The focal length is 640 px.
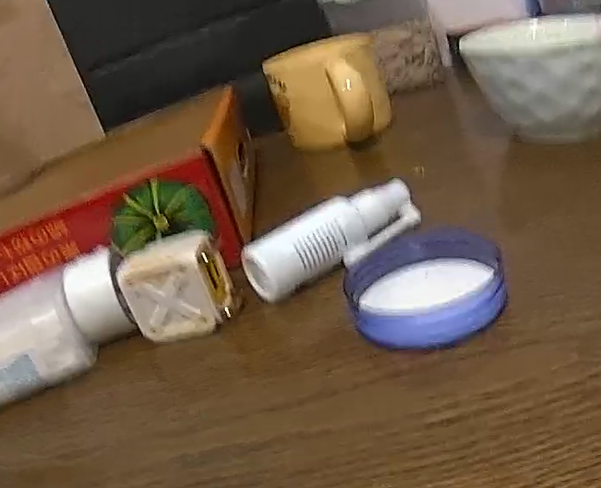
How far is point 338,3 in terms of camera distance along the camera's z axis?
0.599 metres

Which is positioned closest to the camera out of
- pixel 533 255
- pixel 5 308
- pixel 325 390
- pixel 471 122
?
pixel 325 390

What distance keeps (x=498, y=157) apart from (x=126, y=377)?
265 mm

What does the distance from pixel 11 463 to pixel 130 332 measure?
0.093 m

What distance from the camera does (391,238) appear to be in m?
0.324

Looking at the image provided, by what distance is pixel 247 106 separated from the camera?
0.630 metres

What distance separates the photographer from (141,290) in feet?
0.950

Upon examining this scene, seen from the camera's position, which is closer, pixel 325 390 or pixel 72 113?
pixel 325 390

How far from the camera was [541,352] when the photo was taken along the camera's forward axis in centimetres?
21.1

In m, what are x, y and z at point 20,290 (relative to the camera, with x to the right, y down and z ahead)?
(-0.149, 0.021, 0.318)

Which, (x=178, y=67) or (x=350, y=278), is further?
(x=178, y=67)

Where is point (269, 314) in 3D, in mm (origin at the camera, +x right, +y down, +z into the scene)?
(-14, 32, 291)

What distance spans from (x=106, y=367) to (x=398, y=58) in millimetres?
462

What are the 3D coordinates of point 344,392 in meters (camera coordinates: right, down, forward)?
(0.016, 0.053, 0.225)

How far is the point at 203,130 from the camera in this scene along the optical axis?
536 mm

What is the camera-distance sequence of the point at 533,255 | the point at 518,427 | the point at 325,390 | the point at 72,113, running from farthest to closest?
the point at 72,113, the point at 533,255, the point at 325,390, the point at 518,427

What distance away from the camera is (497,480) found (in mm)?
166

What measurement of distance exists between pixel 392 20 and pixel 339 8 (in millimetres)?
54

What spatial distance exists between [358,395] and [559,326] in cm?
8.0

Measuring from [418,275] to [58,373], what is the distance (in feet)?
0.574

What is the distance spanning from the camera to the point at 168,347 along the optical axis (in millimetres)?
292

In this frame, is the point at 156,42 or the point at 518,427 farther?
the point at 156,42

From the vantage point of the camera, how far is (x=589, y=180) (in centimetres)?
32.6
